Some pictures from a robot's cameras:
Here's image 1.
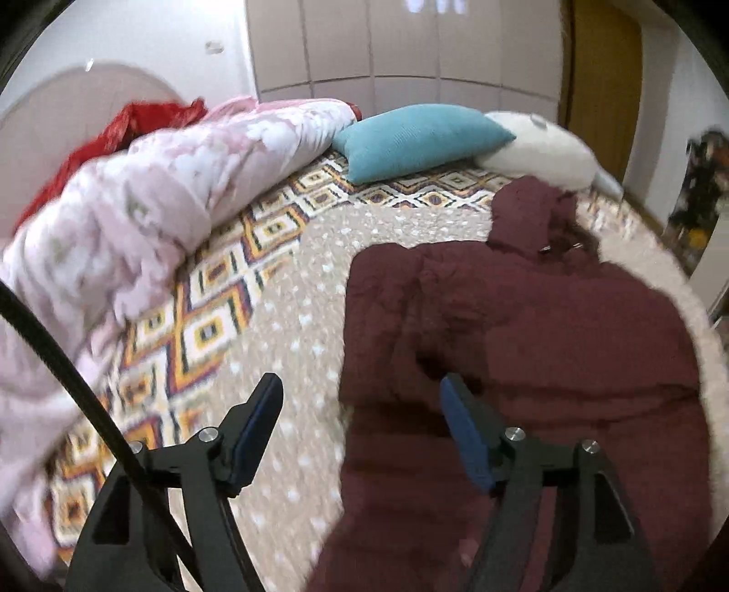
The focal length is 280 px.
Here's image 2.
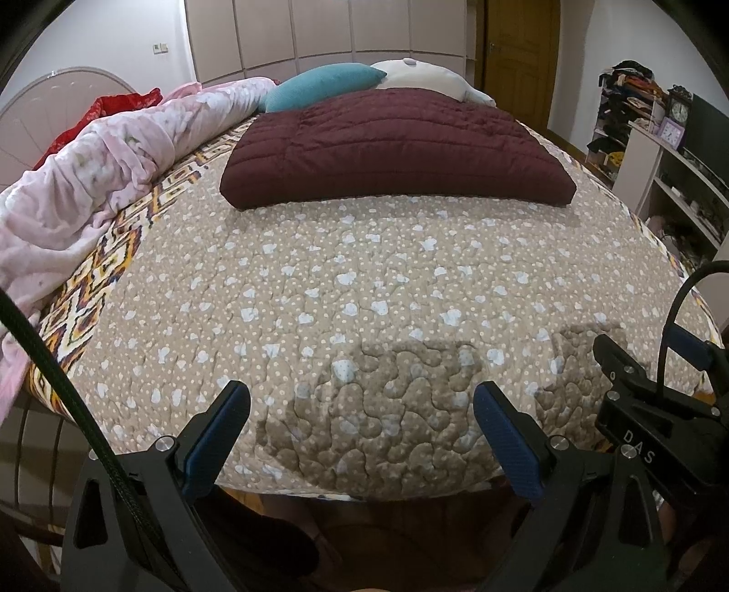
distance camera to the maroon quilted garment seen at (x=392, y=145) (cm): 29
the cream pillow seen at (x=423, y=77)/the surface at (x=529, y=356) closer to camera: surface at (x=529, y=356)
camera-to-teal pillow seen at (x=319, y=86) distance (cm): 68
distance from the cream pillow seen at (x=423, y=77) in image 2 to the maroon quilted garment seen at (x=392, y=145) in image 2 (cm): 73
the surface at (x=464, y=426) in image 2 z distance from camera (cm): 17
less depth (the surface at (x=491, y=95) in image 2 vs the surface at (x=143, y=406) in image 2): surface at (x=143, y=406) in image 2
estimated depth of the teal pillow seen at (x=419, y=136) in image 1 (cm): 53
